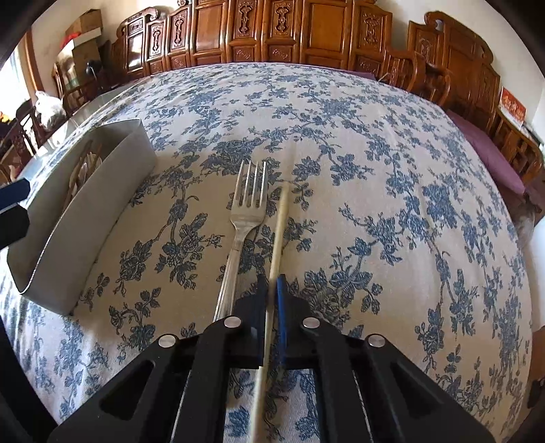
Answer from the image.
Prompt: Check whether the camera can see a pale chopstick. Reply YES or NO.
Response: YES

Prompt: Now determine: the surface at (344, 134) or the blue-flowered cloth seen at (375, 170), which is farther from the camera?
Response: surface at (344, 134)

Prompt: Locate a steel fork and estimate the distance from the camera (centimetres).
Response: (244, 218), 16 centimetres

